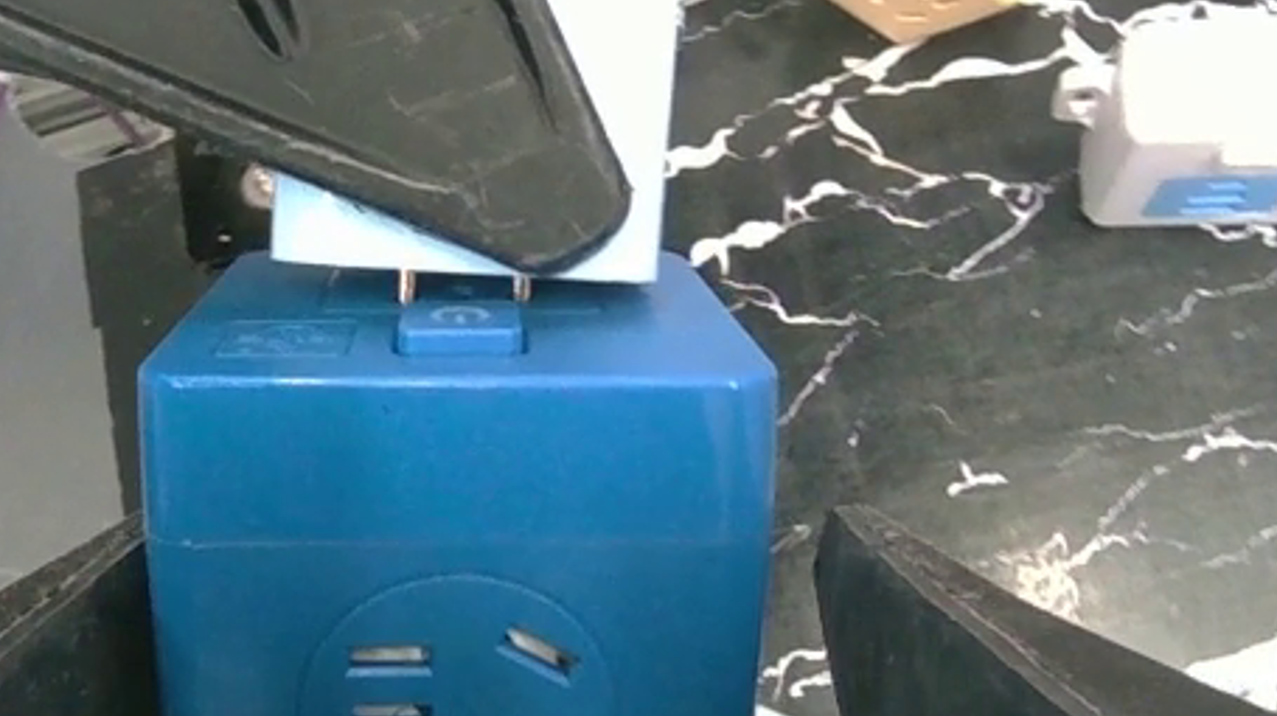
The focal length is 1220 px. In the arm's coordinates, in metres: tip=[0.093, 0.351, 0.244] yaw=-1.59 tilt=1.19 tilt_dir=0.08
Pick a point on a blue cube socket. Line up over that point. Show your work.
Blue cube socket: at (461, 470)
Where the gripper would land: (503, 527)
Error right in the picture ≈ 0.006 m (measured parallel to the ground, though from here the point appears left of the landing spot)
Error up in the picture ≈ -0.002 m
Picture right, in the arm's axes = (cos(yaw), sin(yaw)) = (cos(-1.59), sin(-1.59)) = (-0.019, -1.000)
Picture up, in the arm's axes = (-sin(yaw), cos(yaw)) = (1.000, -0.019)
Move = error right · picture right + error up · picture up = 0.006 · (-0.019, -1.000) + (-0.002) · (1.000, -0.019) = (-0.002, -0.006) m
New position = tip + move = (0.093, 0.351) + (-0.002, -0.006) = (0.091, 0.345) m
Length of the move = √((-0.002)² + (-0.006)²) = 0.006 m
Already lined up (within 0.02 m)? 0.006 < 0.02, so yes
